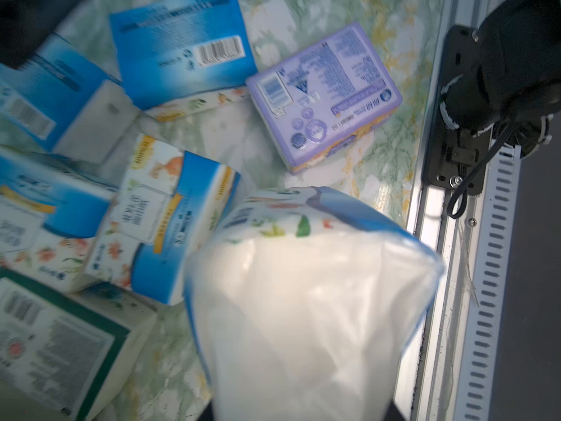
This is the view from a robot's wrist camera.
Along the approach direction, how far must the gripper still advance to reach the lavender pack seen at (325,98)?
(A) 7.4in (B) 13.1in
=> (A)
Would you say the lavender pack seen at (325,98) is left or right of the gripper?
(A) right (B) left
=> (A)
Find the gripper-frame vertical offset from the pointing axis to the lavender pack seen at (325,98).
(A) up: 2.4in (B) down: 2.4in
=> (A)
